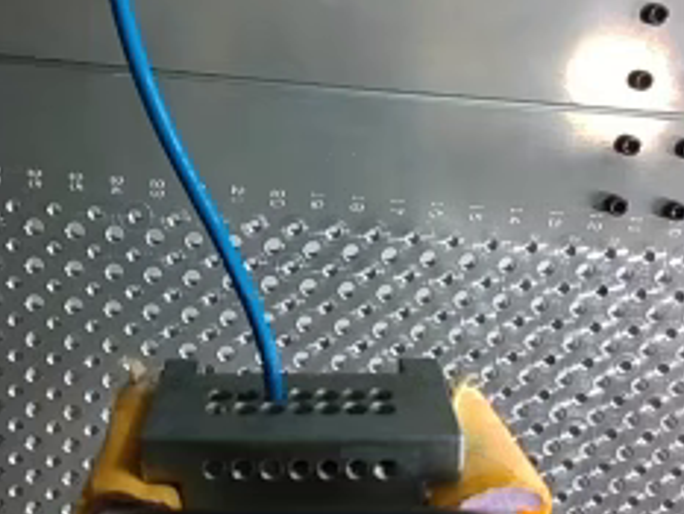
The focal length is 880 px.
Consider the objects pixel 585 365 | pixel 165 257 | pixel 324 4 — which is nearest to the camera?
pixel 324 4

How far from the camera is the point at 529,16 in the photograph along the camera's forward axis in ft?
1.393

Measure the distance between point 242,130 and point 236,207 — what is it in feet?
0.124

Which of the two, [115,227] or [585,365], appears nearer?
[115,227]

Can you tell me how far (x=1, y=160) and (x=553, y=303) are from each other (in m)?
0.287

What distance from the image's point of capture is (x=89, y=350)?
45.4 cm

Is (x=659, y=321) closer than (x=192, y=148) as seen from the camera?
No

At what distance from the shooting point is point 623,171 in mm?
447

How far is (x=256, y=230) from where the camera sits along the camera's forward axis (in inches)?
17.51

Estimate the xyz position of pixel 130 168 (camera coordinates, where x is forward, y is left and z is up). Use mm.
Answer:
(431, 104, 43)

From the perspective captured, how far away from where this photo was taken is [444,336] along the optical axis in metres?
0.465

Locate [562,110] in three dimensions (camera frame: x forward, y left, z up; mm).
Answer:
(438, -106, 70)

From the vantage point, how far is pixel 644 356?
476 mm

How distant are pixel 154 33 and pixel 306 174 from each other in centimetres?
9.8

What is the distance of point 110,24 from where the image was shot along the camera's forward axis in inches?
16.21

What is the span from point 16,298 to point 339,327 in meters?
0.167

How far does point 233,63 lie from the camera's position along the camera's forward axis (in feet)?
1.380
